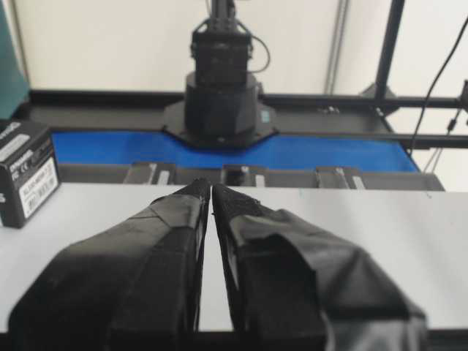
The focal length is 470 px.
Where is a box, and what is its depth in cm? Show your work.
Position in the image: (25, 172)
Edge pixels: (29, 121), (29, 218)
Size in the image = 218 - 121 = 97 px
True size ≈ 6.9 cm
Distance = focal length · true size / size in the image = 470 · 6.9 / 97 = 33.4 cm
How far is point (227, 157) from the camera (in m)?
0.705
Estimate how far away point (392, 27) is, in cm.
83.8
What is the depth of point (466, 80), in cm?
91.3
